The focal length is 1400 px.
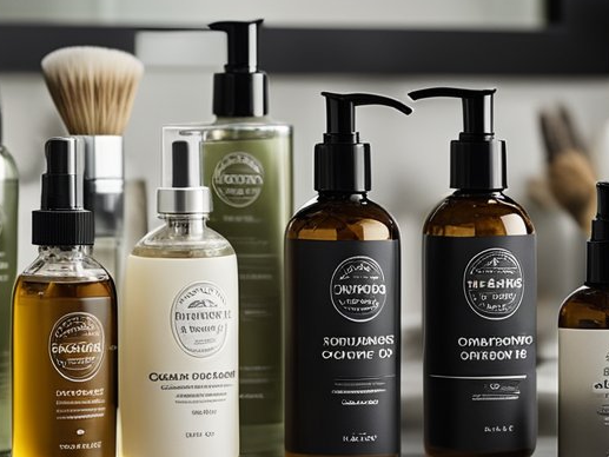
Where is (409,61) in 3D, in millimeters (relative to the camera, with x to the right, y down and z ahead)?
(82, -130, 1090)

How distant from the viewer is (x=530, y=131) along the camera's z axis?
1158 mm

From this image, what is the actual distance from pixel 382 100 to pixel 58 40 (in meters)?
0.37

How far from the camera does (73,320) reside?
2.11 feet

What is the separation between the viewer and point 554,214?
1.09 meters

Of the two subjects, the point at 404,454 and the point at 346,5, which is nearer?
the point at 404,454

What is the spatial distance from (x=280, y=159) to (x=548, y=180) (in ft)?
1.36

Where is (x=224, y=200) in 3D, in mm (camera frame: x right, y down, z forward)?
(-41, -14, 718)

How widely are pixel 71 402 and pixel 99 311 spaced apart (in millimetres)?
44

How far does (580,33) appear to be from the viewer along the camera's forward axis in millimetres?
1166

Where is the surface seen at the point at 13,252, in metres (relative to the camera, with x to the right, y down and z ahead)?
(-0.15, 0.01, 0.70)

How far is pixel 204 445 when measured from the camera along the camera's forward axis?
2.16ft

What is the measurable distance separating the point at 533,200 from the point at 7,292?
531mm

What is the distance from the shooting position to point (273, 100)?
1.06 metres

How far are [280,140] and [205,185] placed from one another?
0.05m

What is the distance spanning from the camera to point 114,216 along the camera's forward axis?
0.73 meters

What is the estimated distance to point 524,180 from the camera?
1.15 m

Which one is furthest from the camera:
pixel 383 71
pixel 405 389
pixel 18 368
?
pixel 383 71

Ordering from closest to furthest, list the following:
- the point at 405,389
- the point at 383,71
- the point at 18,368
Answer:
the point at 18,368, the point at 405,389, the point at 383,71

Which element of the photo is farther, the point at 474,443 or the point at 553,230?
the point at 553,230

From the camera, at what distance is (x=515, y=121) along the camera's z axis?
1.15m

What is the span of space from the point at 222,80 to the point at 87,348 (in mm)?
166

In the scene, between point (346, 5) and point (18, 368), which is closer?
point (18, 368)
